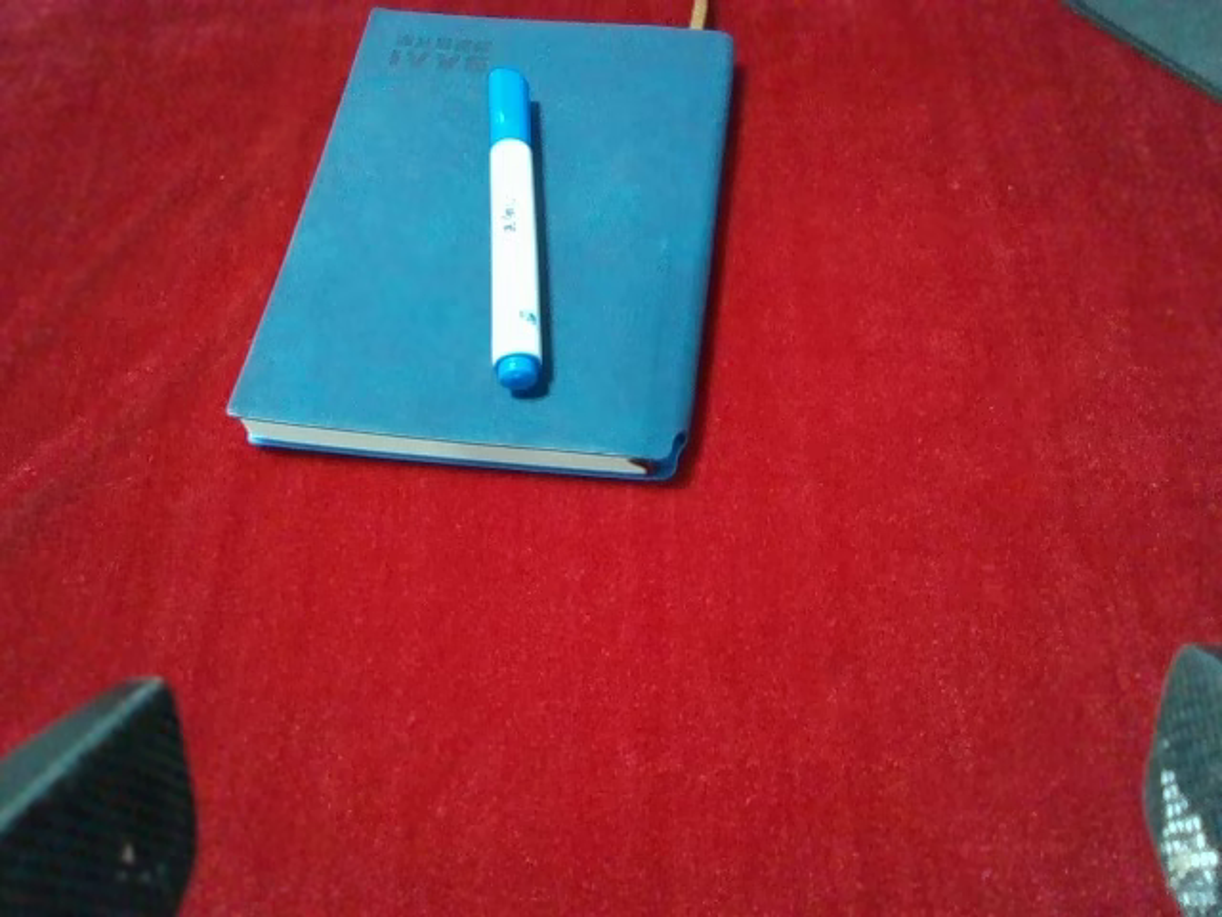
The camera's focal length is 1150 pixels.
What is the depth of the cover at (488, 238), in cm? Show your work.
Actual size: about 15.1 cm
Edges: (300, 220), (710, 261)
Apparent size = sqrt((710 - 300)^2 + (261 - 220)^2) = 412 px
Depth = focal length * actual size / apparent size = 1150 * 15.1 / 412 = 42.1 cm
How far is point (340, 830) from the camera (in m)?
0.33
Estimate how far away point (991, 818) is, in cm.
32.4
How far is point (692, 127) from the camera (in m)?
0.45
